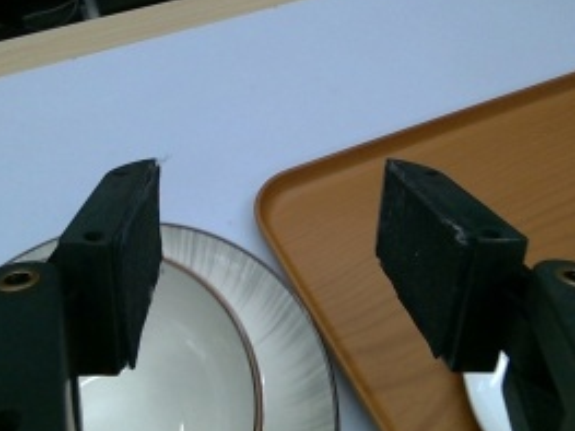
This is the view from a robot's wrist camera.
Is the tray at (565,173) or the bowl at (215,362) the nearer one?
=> the bowl
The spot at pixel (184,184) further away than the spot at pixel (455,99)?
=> no
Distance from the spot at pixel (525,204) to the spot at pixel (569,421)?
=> around 26.0 cm
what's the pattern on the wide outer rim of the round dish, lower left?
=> It has fine grey streaks radiating outward, with a dark line at the edge.
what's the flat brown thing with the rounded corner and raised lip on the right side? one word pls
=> Tray
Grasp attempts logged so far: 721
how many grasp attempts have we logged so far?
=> 721 grasp attempts
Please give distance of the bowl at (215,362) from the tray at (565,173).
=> around 25.6 cm
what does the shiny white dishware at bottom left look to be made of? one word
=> Ceramic
